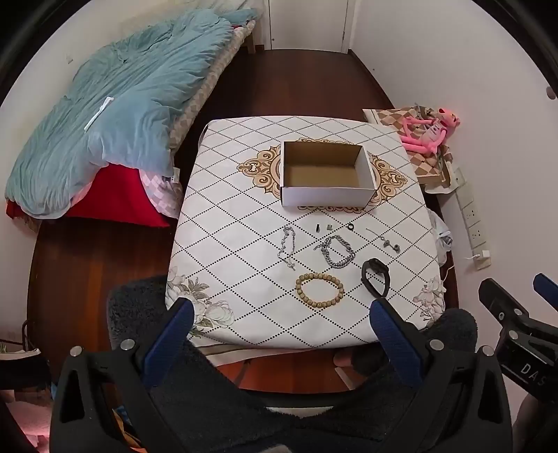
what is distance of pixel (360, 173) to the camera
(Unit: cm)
42 cm, roughly.
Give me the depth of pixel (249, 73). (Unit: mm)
Estimated at 1428 mm.
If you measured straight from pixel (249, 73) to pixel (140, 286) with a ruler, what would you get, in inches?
Roughly 72 in in a straight line.
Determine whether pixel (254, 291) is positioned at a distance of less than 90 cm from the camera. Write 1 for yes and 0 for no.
1
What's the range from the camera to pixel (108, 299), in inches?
I'd say 13 in.
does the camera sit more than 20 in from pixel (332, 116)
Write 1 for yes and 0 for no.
1
